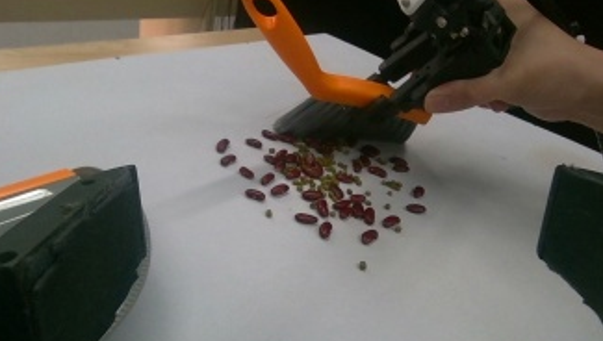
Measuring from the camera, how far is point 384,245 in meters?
0.277

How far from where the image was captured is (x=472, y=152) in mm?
441

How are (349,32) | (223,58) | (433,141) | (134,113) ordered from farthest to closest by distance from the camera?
1. (349,32)
2. (223,58)
3. (433,141)
4. (134,113)

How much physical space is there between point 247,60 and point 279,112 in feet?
0.478

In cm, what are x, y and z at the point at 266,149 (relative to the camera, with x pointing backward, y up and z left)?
(-34.7, 1.8, 3.1)

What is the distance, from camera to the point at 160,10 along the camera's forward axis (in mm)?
1689

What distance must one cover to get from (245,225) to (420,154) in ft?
0.717

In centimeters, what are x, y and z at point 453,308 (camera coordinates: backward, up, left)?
(-24.3, -8.4, -9.2)

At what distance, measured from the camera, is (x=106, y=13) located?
1.540 meters

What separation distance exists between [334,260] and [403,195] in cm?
10.9

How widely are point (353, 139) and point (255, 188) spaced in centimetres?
13.2

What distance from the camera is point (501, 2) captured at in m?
0.296

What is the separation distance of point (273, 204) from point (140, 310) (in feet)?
0.387

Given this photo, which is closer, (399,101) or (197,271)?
(197,271)

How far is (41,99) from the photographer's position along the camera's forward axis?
332 mm

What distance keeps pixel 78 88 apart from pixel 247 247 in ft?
0.787

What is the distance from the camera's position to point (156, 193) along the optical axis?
0.268 metres

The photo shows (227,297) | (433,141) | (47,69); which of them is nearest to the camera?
(227,297)

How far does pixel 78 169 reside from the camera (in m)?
0.262

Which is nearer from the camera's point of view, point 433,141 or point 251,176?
point 251,176

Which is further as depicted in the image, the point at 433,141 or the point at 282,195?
the point at 433,141

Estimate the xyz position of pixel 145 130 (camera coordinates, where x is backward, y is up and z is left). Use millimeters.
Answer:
(-328, 33, 128)

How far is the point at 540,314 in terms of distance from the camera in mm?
256
